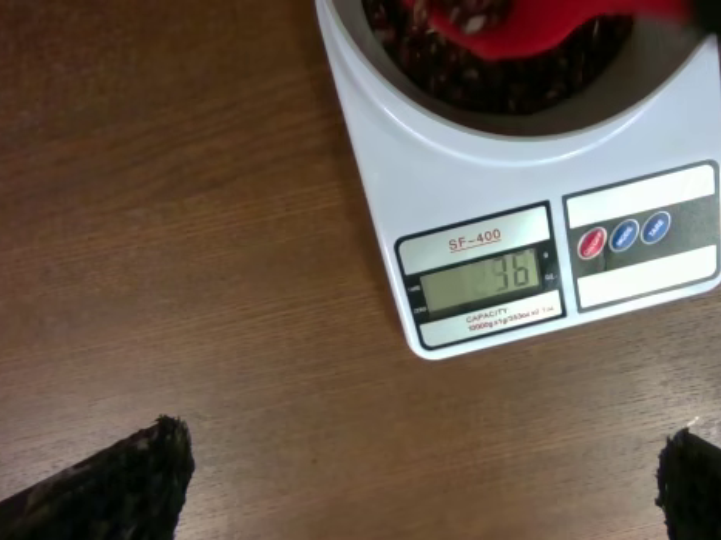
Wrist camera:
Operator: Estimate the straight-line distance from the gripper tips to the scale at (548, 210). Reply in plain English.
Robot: The distance separating the scale from the fingertips is 0.143 m.
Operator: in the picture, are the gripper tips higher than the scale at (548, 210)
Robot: No.
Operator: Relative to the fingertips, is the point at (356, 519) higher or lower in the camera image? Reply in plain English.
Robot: In the camera image, the point at (356, 519) appears lower than the fingertips.
